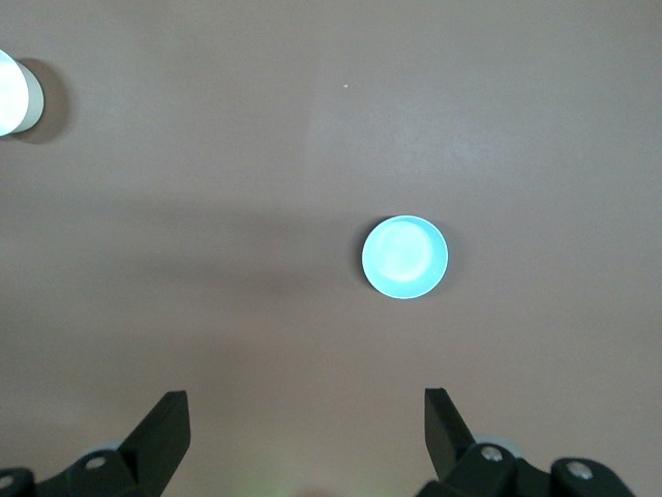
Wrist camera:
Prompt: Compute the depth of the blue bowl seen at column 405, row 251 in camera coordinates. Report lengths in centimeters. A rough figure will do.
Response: ~59cm

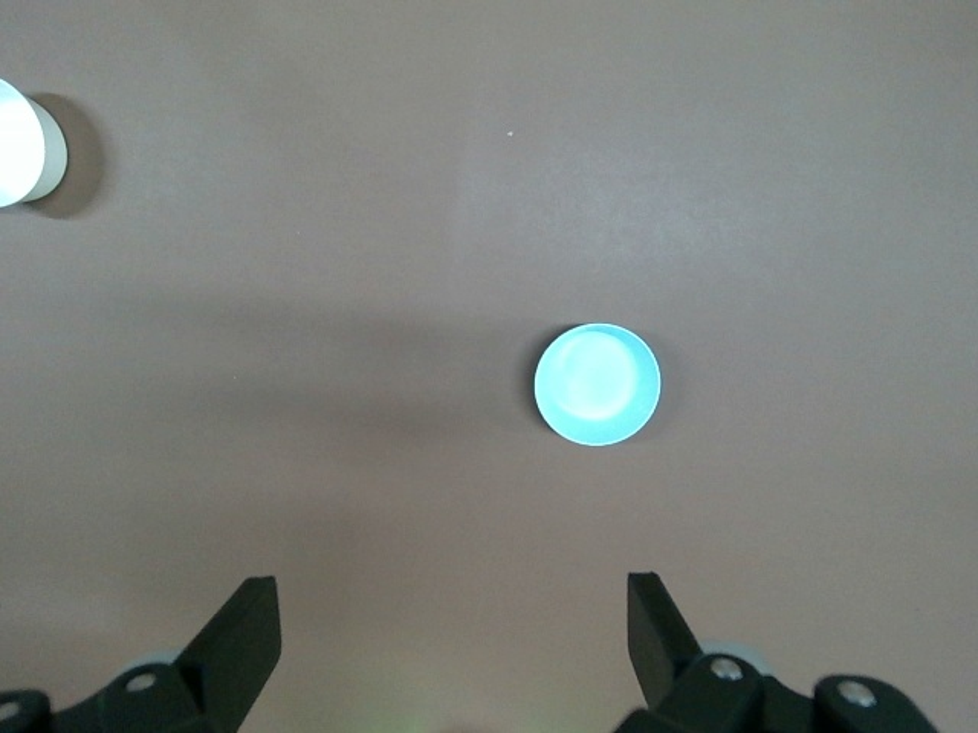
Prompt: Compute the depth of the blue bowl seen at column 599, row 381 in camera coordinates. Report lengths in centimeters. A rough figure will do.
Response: ~59cm

